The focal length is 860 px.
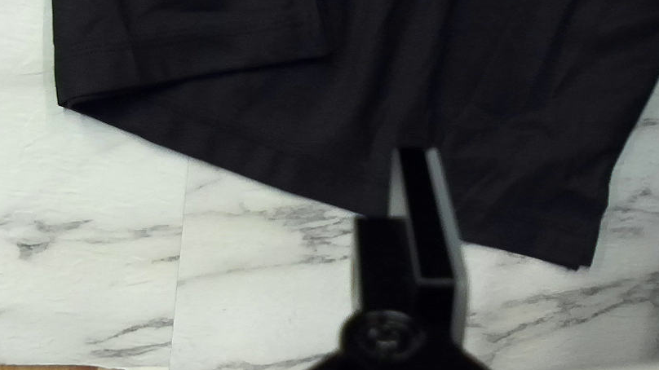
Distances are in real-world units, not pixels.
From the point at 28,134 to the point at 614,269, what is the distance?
1.151 ft

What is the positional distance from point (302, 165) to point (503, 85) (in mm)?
121

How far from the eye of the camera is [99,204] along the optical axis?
17.60 inches

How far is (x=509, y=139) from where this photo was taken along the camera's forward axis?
48.9 centimetres

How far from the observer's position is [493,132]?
0.485 metres

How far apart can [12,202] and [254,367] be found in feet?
0.535

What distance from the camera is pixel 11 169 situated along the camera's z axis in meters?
0.432

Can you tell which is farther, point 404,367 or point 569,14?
point 569,14

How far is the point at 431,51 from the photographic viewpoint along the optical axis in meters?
0.463

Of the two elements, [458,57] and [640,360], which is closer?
[458,57]

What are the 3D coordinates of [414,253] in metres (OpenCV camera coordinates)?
(0.012, 0.009, 0.119)

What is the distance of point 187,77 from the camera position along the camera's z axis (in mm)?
436

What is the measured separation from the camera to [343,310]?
1.630 feet

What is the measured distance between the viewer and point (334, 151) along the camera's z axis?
46.5 cm

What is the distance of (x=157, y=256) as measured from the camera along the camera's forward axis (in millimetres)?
462

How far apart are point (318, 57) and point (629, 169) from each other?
8.04 inches

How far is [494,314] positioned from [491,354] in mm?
26

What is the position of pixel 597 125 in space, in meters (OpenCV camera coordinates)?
(0.155, -0.034, 0.500)

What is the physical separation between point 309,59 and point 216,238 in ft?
0.359

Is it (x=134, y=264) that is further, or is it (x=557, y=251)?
(x=557, y=251)

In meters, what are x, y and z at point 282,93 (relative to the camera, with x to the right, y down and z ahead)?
(-0.025, -0.048, 0.451)

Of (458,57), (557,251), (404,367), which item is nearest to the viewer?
(404,367)

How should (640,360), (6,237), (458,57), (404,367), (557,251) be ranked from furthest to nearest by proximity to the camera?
(640,360) > (557,251) > (458,57) > (6,237) > (404,367)
